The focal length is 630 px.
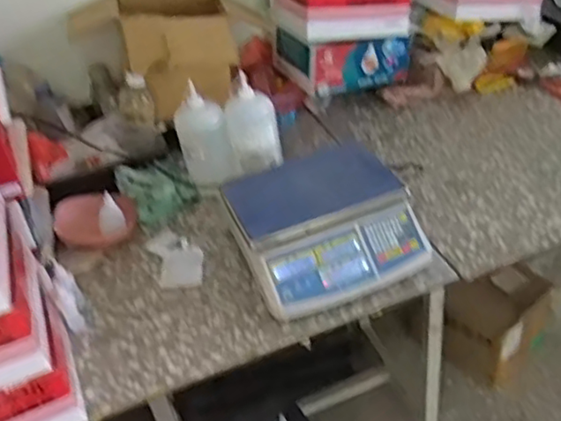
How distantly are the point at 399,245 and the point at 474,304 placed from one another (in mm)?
660

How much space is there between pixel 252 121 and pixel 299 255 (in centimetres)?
32.6

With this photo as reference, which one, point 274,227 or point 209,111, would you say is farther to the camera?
point 209,111

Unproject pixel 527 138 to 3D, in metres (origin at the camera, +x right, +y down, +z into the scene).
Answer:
(0.488, -0.143, 1.212)

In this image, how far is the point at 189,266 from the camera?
1.082m

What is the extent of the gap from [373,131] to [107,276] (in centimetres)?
62.0

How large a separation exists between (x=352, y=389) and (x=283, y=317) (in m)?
0.735

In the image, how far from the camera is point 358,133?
134.1 cm

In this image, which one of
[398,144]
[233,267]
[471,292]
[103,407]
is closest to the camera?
[103,407]

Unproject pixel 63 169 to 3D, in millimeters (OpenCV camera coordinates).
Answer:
(-404, -77, 1210)

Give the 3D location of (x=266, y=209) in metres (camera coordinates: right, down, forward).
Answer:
(-0.021, -0.001, 0.988)

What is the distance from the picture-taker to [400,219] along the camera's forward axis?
0.972 meters

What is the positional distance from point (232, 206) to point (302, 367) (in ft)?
2.359

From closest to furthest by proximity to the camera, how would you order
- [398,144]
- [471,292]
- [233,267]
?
[233,267]
[398,144]
[471,292]

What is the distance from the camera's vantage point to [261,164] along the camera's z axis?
121.1 cm

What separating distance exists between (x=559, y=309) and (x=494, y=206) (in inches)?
27.84

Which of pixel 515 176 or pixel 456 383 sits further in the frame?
pixel 456 383

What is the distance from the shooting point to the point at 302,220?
37.86 inches

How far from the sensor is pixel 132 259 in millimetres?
1117

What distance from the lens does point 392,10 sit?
1274 millimetres

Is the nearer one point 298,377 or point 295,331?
point 295,331

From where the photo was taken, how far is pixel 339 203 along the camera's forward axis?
0.987 metres

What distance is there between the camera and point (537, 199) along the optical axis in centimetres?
108.1
